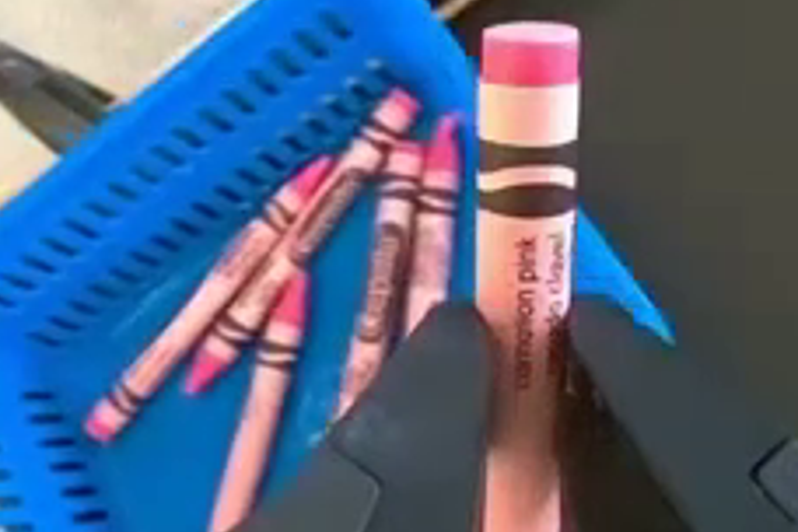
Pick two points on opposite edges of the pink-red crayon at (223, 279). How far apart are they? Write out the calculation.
True span ≈ 9.3 cm
Endpoints: (94, 435), (324, 158)
Span in pixels = √((324 - 94)² + (435 - 158)²) = 360 px
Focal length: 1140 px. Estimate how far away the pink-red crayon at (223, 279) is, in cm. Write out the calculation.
Depth = focal length × true span / span in pixels = 1140 × 9.3 / 360 = 29.4 cm
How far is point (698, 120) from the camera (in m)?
0.259
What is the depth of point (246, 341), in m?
0.285
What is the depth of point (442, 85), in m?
0.233
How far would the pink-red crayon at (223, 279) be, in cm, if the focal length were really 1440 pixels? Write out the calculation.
Depth = focal length × true span / span in pixels = 1440 × 9.3 / 360 = 37.2 cm
